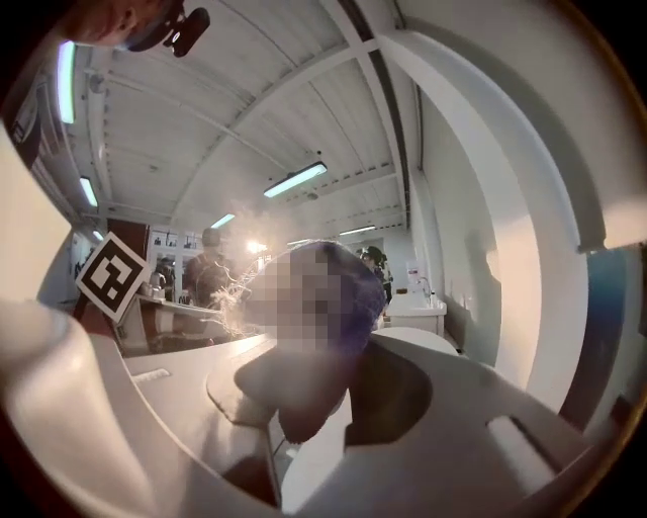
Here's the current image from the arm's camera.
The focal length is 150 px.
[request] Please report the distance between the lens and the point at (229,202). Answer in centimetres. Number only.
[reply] 294.5
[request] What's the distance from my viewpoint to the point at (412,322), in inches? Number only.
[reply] 45.3
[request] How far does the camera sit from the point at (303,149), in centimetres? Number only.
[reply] 189.9
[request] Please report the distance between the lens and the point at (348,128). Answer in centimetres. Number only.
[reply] 160.0
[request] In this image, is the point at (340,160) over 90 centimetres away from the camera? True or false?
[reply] true
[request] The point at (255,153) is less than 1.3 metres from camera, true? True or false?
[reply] false
